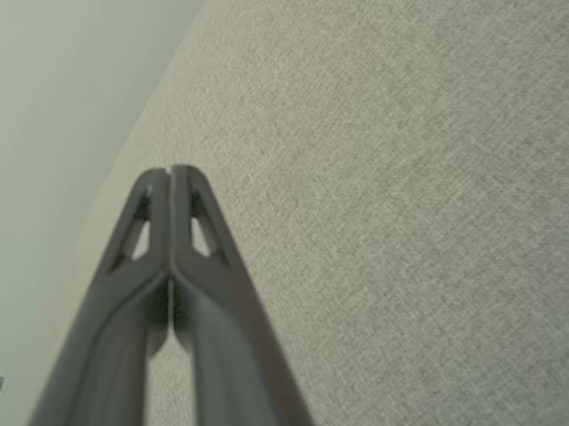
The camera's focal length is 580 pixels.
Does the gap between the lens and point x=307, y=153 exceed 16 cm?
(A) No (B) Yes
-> (B)
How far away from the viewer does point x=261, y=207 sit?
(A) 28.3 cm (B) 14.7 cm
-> (A)
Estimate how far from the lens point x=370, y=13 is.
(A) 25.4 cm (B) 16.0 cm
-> (A)
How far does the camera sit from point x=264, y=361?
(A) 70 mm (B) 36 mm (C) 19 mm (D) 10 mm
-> (A)
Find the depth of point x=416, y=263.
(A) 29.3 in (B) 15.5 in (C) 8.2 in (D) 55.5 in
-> (C)
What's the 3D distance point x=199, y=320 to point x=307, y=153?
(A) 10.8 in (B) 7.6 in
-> (B)
